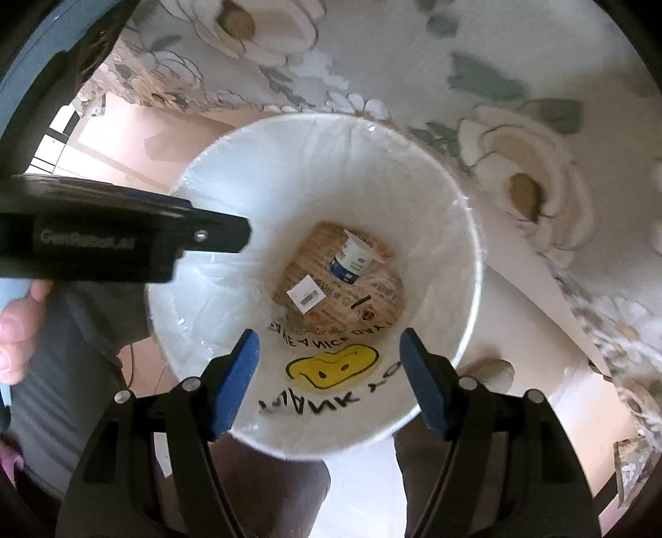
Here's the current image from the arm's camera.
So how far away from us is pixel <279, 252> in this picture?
37.4 cm
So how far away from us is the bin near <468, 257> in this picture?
13.4 cm
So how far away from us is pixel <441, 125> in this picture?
10.6 cm
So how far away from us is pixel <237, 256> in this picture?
29.0 cm
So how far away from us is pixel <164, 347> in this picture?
16.2 cm
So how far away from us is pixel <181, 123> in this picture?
58.6 cm
